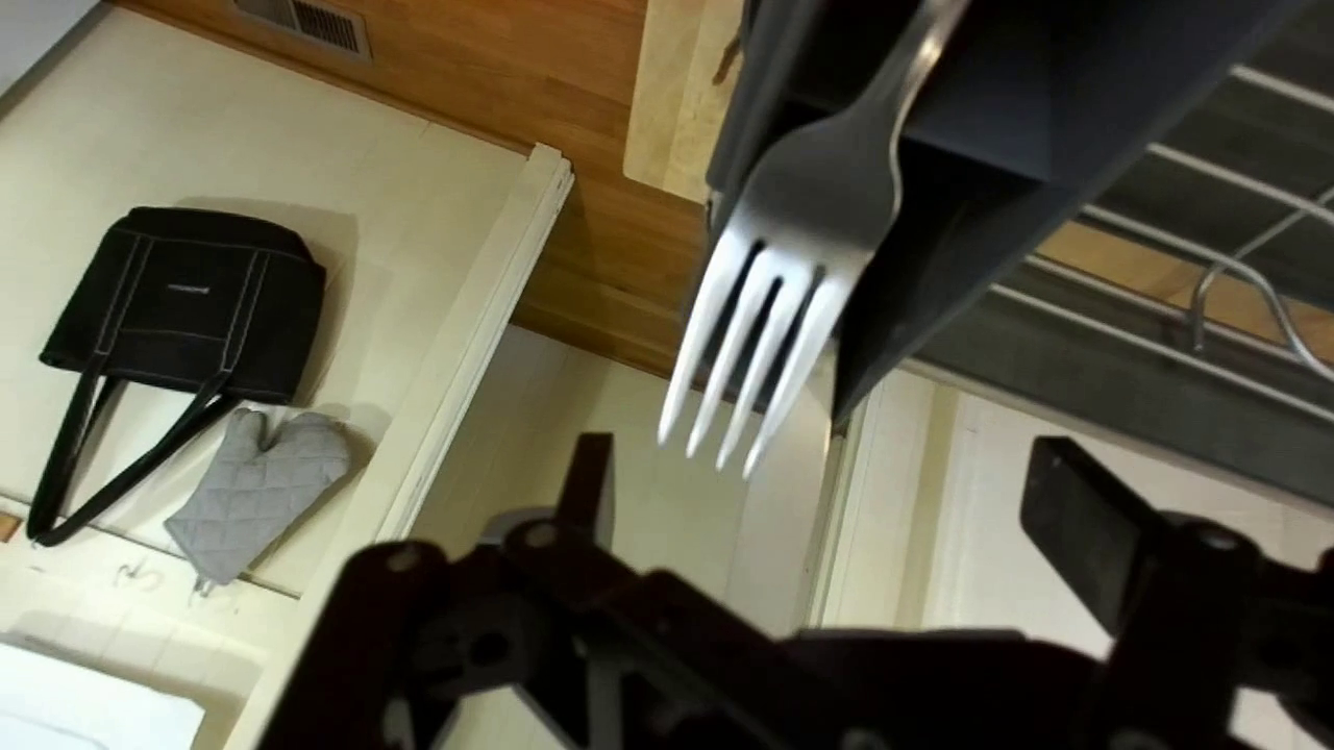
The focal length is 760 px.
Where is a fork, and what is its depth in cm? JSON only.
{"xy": [821, 194], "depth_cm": 13.8}
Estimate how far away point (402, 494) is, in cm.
153.8
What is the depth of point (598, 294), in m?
2.426
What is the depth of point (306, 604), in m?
1.407
